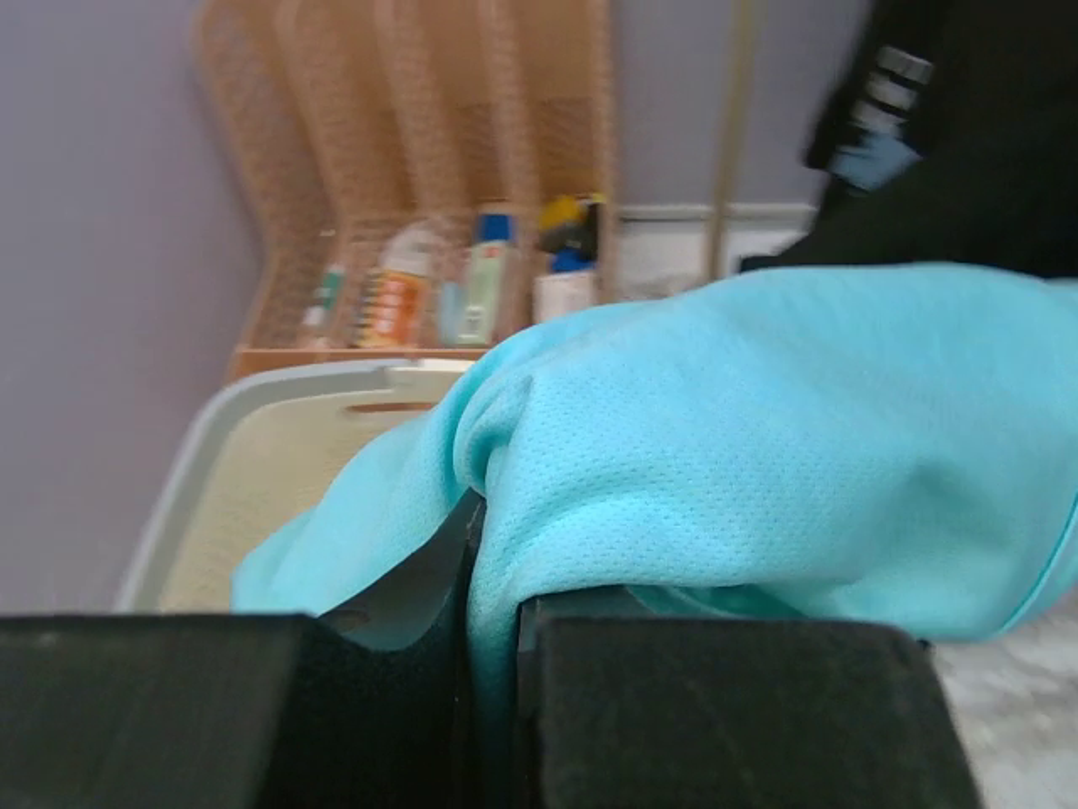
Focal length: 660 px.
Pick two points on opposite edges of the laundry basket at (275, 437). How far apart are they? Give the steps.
Actual size: about 19.7 cm
Opposite edges: (118, 604), (365, 361)
Size in pixels = sqrt((365 - 118)^2 + (604 - 361)^2) = 346 px
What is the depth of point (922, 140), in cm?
36.1
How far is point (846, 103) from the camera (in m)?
0.442
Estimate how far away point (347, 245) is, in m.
0.685
